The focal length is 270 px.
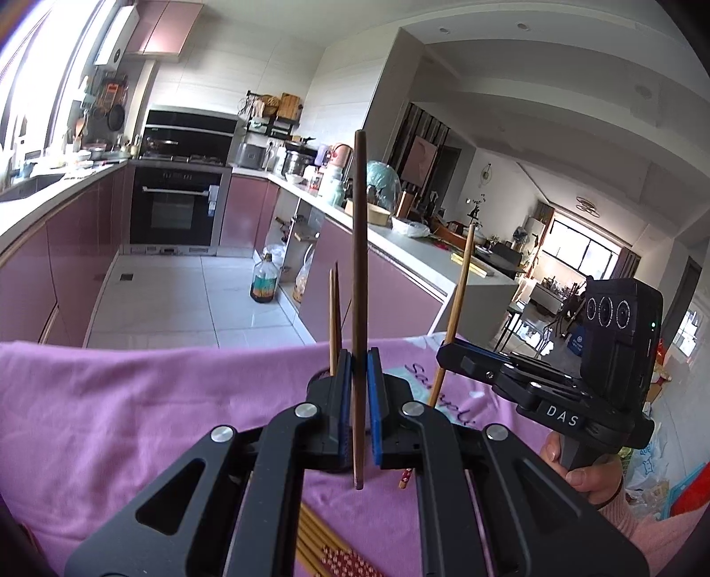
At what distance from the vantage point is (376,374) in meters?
0.101

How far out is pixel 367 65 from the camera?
5.029 ft

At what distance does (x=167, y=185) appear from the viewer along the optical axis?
1607 mm

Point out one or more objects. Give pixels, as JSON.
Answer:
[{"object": "dark chopstick", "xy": [360, 249]}]

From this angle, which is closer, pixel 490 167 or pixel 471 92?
pixel 471 92

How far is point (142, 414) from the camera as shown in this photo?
0.207 meters

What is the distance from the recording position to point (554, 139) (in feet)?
7.636

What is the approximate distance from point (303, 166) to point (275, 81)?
1192 millimetres

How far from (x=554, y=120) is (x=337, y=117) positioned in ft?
6.263

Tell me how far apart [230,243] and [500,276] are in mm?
2061

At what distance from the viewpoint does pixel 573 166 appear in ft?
9.021

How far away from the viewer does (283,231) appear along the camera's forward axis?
1866mm

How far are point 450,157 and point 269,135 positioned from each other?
291.6cm

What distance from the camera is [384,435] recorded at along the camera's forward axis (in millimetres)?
71

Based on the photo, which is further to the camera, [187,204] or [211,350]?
[187,204]

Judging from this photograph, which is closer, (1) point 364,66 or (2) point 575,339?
(1) point 364,66

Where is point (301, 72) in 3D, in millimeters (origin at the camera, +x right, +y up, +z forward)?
(-557, 2169, 2103)

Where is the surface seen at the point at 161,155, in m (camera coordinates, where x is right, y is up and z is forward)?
(-1.550, 1.042, 1.568)
